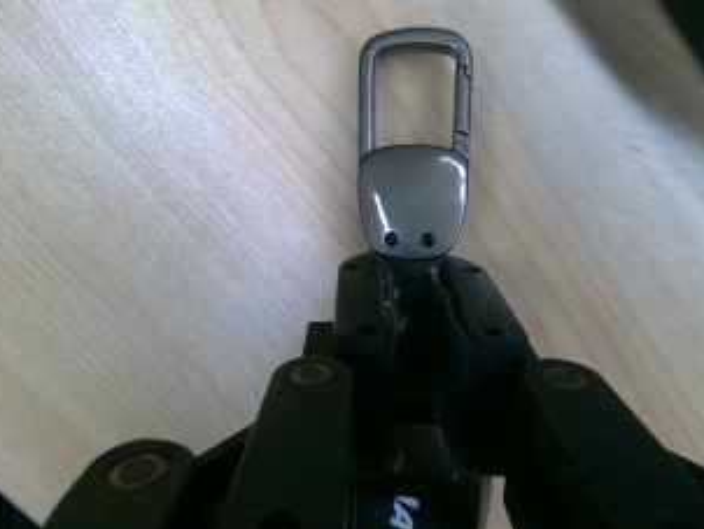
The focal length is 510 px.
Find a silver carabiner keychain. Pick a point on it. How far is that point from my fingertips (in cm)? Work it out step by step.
Where the fingertips would meet: pixel (405, 309), depth ≈ 11.2 cm
Silver carabiner keychain: pixel (411, 175), depth ≈ 8.6 cm
Forward = object depth − fingertip depth = 8.6 − 11.2 = -2.6 cm
Right of the fingertips ≈ -0.1 cm
Down from the fingertips ≈ -2.4 cm
Straight-line distance = √(forward² + right² + down²) = √((-2.6)² + (-0.1)² + (-2.4)²) = 3.5 cm
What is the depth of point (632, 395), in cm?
12.1
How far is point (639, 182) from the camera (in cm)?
10.8
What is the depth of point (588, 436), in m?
0.060
